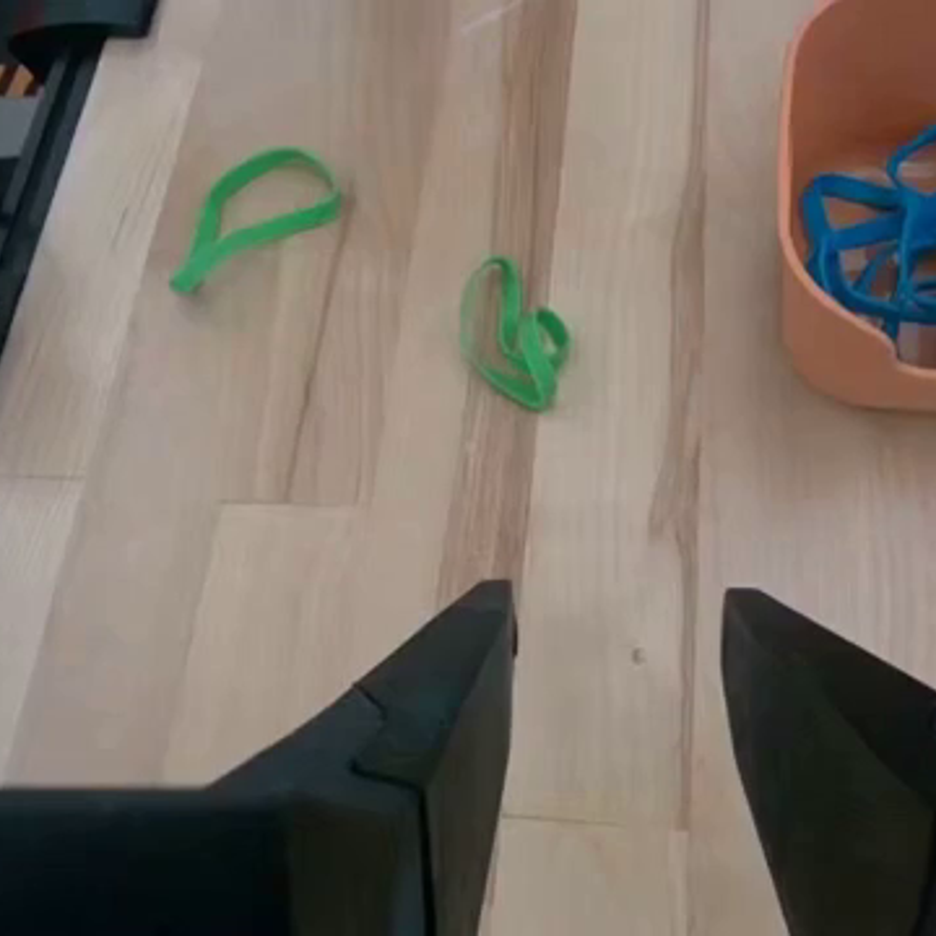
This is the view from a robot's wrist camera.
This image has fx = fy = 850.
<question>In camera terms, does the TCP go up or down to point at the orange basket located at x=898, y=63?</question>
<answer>up</answer>
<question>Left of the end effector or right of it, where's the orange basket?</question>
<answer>right</answer>
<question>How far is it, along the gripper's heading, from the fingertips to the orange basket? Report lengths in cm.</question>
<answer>15.4 centimetres</answer>
